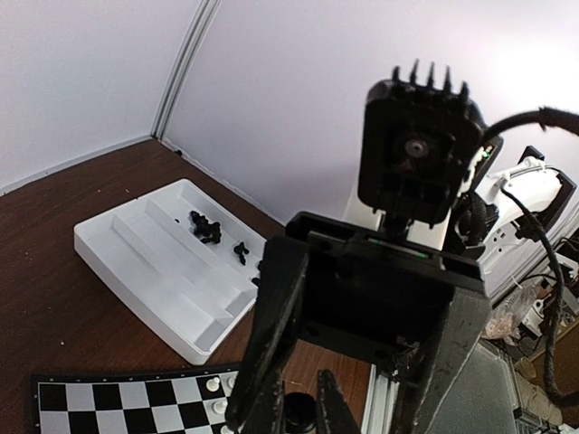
What is the depth value of the white tray at pixel (136, 271) in inches? Round it.
16
Of the point at (242, 168) and the point at (512, 69), which lies nearer to the camera?
point at (512, 69)
The point at (242, 334) and the point at (169, 373): which is further from the camera?
point at (242, 334)
What's the 3D distance the white tray at pixel (136, 271) to the point at (512, 69) in inches? Round it.
31
I want the one farther from the camera, the point at (203, 79) or the point at (367, 33).
point at (203, 79)
